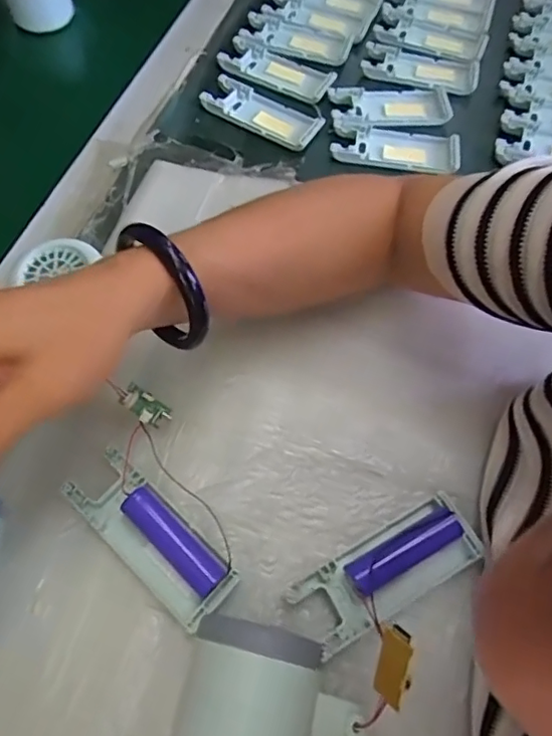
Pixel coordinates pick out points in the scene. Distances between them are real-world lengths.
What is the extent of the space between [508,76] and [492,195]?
0.29 m

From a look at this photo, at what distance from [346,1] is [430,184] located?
34.6cm

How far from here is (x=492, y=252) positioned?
11.28 inches

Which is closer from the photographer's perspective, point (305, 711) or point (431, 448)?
point (305, 711)

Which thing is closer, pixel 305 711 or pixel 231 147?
pixel 305 711

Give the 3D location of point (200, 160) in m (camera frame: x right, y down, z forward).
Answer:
(-0.062, -0.171, 0.454)

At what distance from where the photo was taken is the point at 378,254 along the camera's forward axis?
0.35 m

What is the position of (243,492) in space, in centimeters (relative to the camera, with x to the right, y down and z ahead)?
(-1.9, 7.1, 33.4)

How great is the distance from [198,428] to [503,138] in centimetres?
35.6

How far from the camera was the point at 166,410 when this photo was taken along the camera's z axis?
0.34m

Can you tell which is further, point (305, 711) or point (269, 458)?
point (269, 458)

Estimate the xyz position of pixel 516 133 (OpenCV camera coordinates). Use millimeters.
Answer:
(204, -200, 483)

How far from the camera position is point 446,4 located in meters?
0.57

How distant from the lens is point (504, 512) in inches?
12.09

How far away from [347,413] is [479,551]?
0.336 feet

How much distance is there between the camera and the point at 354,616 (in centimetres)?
30.5

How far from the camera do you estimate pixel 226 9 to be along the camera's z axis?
555mm

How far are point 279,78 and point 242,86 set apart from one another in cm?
4.0

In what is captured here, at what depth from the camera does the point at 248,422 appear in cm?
34.6

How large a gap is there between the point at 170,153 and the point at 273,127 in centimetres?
9.3

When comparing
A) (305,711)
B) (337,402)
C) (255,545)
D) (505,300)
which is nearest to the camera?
(305,711)

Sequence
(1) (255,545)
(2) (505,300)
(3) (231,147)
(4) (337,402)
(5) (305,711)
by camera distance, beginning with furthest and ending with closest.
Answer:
(3) (231,147) → (4) (337,402) → (1) (255,545) → (2) (505,300) → (5) (305,711)

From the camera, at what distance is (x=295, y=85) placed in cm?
50.3
